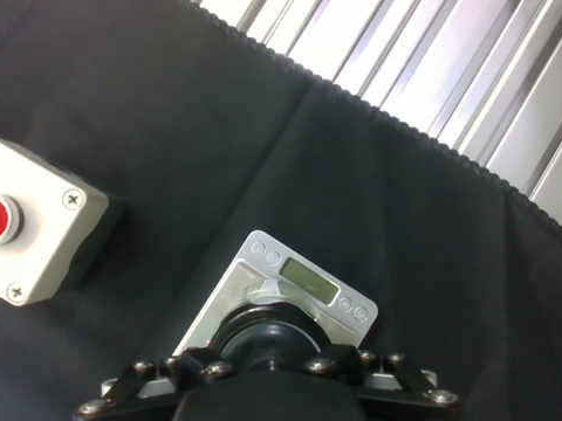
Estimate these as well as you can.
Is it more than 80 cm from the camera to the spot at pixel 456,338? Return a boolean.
false
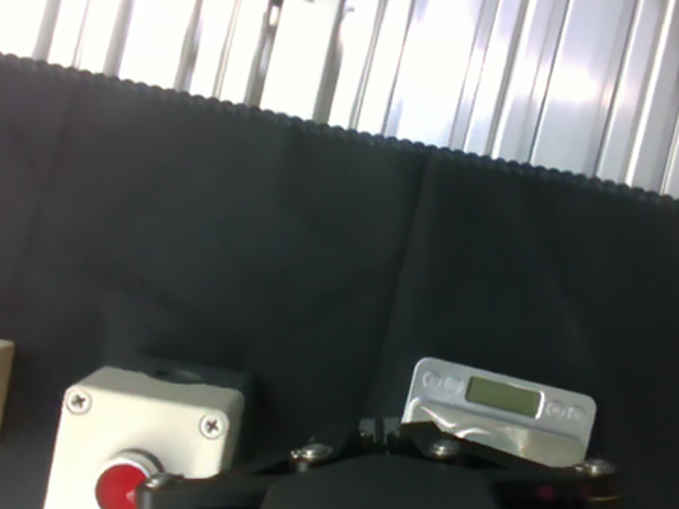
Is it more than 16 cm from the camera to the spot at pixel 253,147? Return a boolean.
true
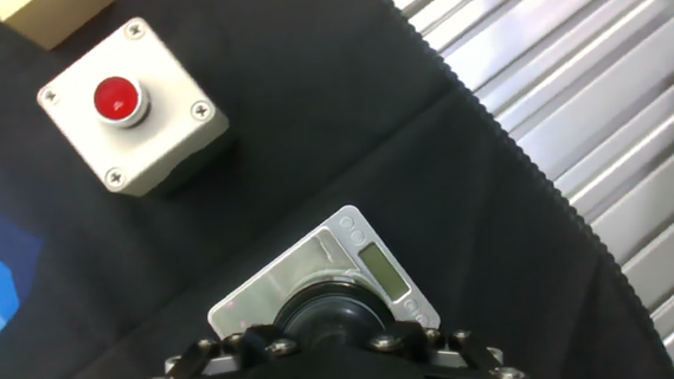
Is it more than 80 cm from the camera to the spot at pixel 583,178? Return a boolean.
false
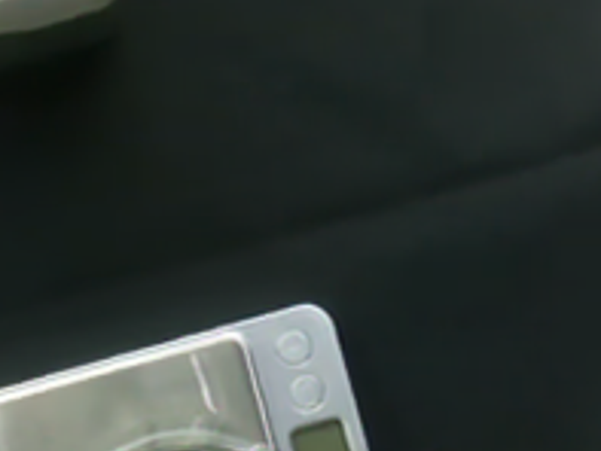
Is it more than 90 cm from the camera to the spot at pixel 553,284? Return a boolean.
false
